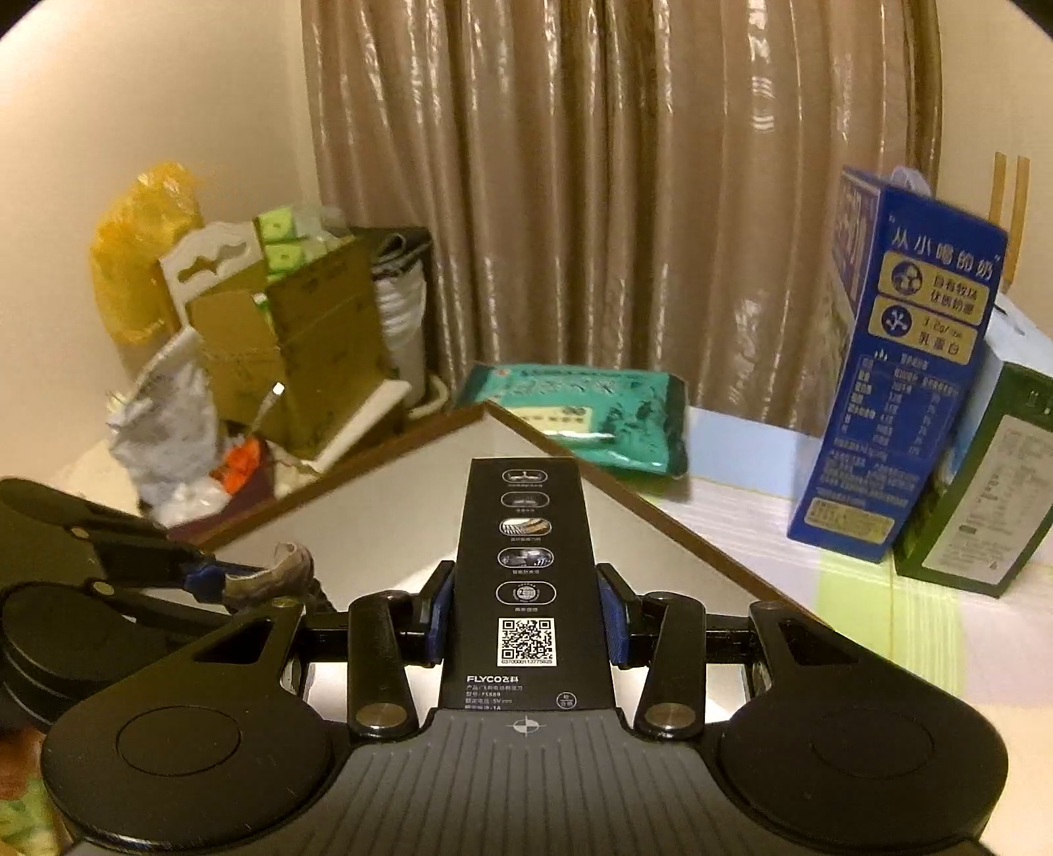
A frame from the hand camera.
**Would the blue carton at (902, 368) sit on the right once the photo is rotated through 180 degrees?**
no

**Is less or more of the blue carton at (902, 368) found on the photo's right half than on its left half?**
more

